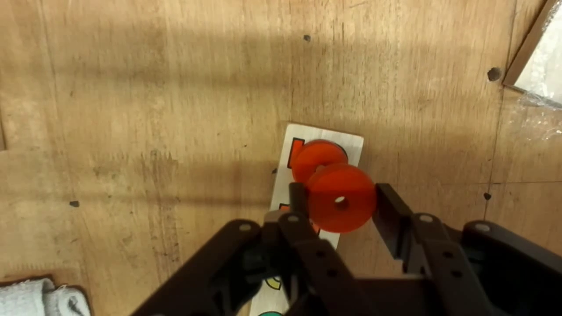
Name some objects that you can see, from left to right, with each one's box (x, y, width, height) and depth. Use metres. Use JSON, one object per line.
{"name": "brown-edged white board", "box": [249, 124, 115, 192], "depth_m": 0.252}
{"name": "brown-edged white board", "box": [504, 0, 58, 107], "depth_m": 0.209}
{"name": "clear plastic wrap", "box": [506, 0, 56, 140], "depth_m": 0.232}

